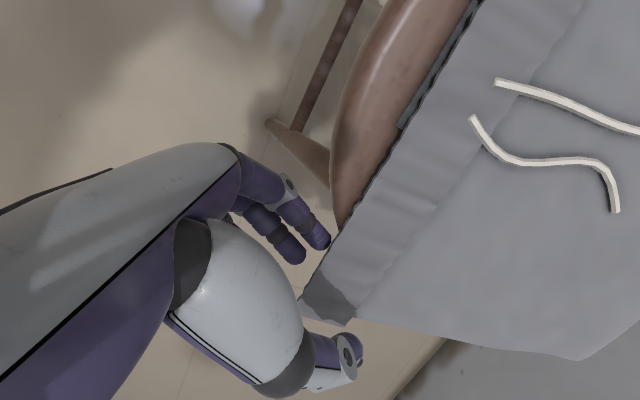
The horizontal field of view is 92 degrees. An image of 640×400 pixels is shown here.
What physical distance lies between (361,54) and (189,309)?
133mm

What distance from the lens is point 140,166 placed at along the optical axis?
0.085m

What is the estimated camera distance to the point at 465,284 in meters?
0.197

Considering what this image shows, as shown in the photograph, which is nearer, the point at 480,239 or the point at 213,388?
the point at 480,239

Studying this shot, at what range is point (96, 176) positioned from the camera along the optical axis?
0.261 ft

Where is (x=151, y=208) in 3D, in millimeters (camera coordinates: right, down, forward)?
(-39, 2, 72)

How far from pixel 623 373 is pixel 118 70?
3.371 feet

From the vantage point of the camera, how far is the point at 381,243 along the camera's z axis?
17.2cm

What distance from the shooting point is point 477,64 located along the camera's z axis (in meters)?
0.130

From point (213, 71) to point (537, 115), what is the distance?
525mm

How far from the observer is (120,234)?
0.061 m

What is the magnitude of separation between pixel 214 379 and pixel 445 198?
985 millimetres

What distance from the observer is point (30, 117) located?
54.9cm

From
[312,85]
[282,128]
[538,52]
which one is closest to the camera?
[538,52]

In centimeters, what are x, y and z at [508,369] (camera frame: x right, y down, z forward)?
(44.4, 39.9, 72.6)

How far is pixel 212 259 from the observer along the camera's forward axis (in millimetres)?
78

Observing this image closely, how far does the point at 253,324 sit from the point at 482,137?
128 mm

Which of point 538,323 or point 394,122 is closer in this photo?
point 394,122

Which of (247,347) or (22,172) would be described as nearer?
(247,347)

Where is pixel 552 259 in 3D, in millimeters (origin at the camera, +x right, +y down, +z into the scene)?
(144, 37, 191)

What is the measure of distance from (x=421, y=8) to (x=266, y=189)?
0.108 m

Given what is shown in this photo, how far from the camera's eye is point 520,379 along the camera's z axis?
694mm

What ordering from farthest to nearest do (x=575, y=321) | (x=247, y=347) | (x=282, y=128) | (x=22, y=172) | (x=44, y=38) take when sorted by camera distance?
(x=22, y=172), (x=44, y=38), (x=282, y=128), (x=575, y=321), (x=247, y=347)
